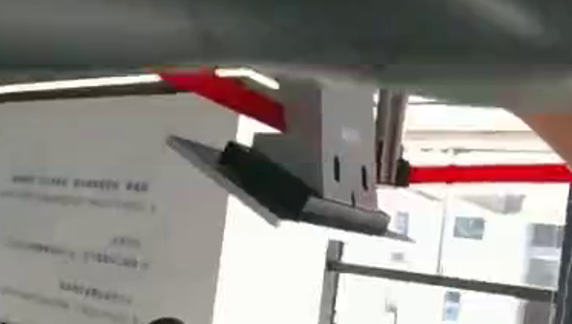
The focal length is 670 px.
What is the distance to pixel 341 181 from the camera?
3.841ft

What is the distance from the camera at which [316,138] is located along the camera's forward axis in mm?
1150

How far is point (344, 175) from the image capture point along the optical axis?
46.57 inches

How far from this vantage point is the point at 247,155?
1.180 metres
